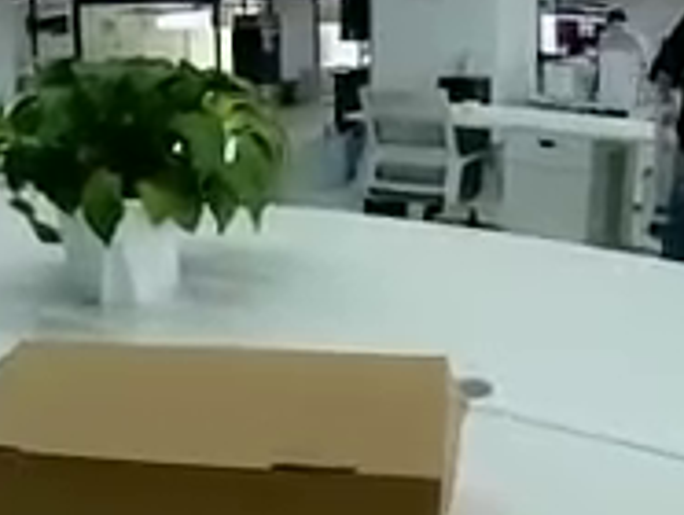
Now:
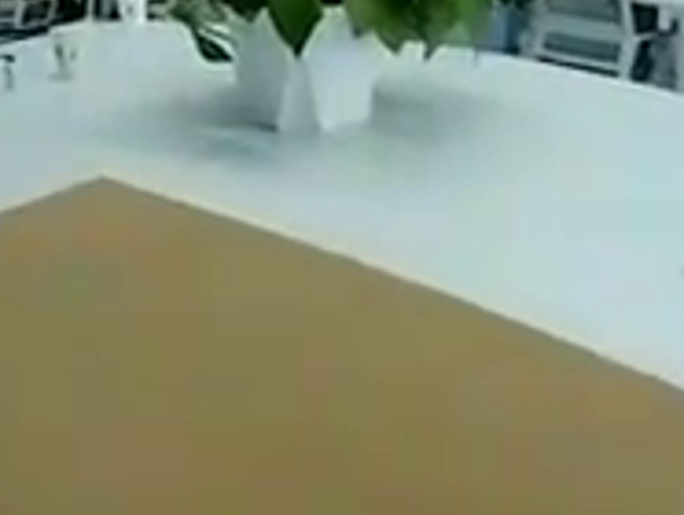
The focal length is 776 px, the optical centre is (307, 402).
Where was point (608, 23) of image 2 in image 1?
[435, 148]
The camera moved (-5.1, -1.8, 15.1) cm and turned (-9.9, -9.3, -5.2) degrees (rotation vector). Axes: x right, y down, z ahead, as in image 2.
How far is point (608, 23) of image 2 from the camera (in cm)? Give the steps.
Same point in image 1: (435, 148)
Lens distortion: too large to triangulate
Depth: about 287.1 cm
